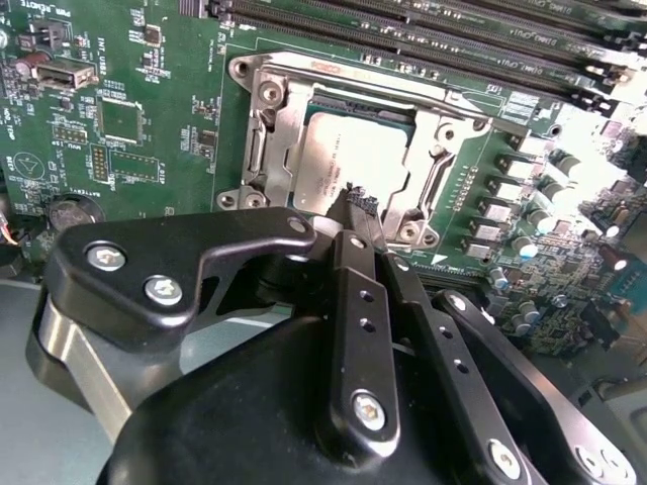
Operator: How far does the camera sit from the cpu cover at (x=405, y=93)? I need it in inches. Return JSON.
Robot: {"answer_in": 5.9}
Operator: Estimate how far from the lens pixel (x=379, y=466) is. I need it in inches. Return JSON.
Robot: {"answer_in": 2.5}
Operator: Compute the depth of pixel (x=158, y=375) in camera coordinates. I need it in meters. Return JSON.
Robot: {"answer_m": 0.068}
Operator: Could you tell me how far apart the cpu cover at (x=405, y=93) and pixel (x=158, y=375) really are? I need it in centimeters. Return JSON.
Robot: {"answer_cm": 12.8}
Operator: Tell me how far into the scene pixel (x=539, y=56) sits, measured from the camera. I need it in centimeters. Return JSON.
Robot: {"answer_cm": 14.2}
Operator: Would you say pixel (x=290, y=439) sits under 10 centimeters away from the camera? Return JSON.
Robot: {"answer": true}
